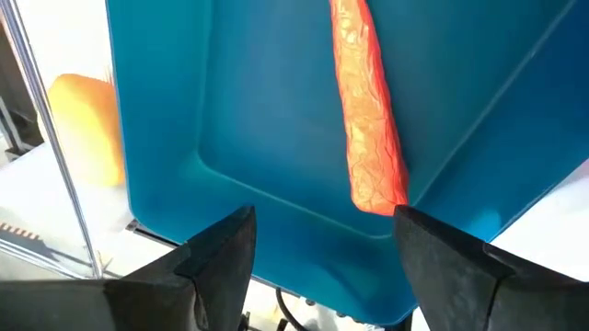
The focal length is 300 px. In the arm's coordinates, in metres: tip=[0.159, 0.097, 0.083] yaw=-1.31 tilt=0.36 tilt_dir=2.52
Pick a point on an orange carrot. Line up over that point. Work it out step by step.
Orange carrot: at (369, 129)
Going straight down, the gripper lands at: (350, 139)
Error right in the picture ≈ 0.010 m
Error up in the picture ≈ 0.008 m
Picture right, in the arm's axes = (cos(yaw), sin(yaw)) = (cos(-1.31), sin(-1.31)) = (0.258, -0.966)
Picture up, in the arm's axes = (-sin(yaw), cos(yaw)) = (0.966, 0.258)
Move = error right × picture right + error up × picture up = 0.010 × (0.258, -0.966) + 0.008 × (0.966, 0.258) = (0.010, -0.008) m
New position = tip + move = (0.159, 0.097) + (0.010, -0.008) = (0.169, 0.089) m
Distance to move = √(0.010² + (-0.008)²) = 0.013 m
Already lined up (within 0.02 m)? 0.013 < 0.02, so yes
